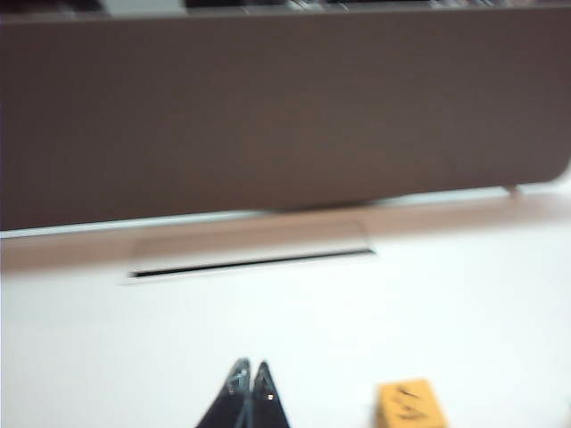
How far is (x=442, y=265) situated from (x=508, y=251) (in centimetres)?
11.7

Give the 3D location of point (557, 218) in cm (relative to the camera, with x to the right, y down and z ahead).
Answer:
(47.6, 0.5, 73.4)

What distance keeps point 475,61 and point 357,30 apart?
197 millimetres

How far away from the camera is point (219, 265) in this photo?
639mm

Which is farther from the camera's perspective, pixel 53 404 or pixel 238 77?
pixel 238 77

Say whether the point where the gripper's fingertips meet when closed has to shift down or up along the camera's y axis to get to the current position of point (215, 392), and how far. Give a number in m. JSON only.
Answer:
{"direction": "down", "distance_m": 0.159}

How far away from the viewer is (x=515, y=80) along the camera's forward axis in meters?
0.65

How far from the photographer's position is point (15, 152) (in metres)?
0.60

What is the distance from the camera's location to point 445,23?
58.2 cm

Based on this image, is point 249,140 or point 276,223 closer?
point 249,140

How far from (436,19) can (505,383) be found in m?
0.48

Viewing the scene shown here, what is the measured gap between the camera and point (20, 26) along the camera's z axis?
1.644 ft

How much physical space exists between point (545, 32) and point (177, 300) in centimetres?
67.5

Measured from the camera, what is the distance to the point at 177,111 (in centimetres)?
59.6

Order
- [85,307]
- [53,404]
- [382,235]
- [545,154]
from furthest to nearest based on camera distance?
[545,154]
[382,235]
[85,307]
[53,404]

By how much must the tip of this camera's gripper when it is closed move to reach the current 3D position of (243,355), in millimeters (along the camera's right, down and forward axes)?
(-51, 132, 396)

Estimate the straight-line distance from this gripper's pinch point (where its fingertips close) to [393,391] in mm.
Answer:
338

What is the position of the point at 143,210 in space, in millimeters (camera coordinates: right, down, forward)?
(-255, -7, 689)

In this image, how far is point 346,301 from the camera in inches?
22.19

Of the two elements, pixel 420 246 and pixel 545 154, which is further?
pixel 545 154

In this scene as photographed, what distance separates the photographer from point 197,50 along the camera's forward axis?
21.66 inches

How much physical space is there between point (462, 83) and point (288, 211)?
1.200ft

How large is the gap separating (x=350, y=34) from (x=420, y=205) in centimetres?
35.8

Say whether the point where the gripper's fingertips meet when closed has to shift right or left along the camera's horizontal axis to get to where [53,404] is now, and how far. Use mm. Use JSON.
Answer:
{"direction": "left", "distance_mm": 251}

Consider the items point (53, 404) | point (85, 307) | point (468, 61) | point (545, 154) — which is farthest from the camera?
point (545, 154)

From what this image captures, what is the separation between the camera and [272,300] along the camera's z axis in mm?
571

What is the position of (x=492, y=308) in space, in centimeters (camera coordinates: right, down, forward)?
(26.8, 12.5, 54.9)
